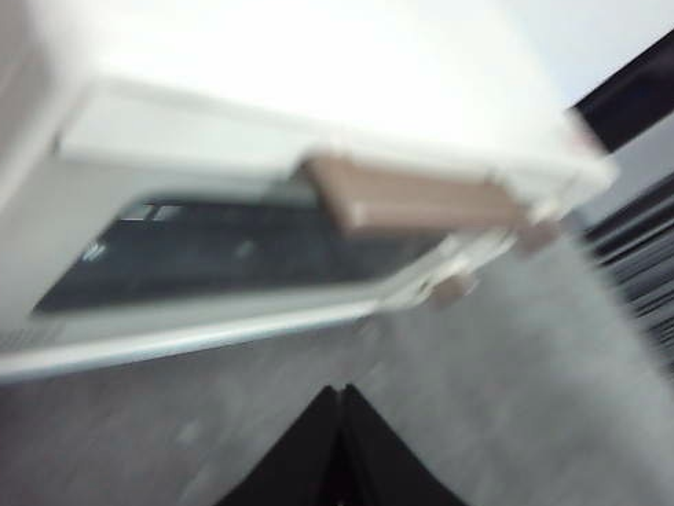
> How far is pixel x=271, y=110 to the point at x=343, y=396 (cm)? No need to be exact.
approx 8 cm
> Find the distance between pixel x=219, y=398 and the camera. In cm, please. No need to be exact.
About 36 cm.
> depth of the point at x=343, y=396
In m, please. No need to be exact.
Close to 0.11 m.
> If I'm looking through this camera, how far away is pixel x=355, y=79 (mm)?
About 205 mm from the camera.
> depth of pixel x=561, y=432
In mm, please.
Looks like 611 mm.
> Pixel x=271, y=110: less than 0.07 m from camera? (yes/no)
no
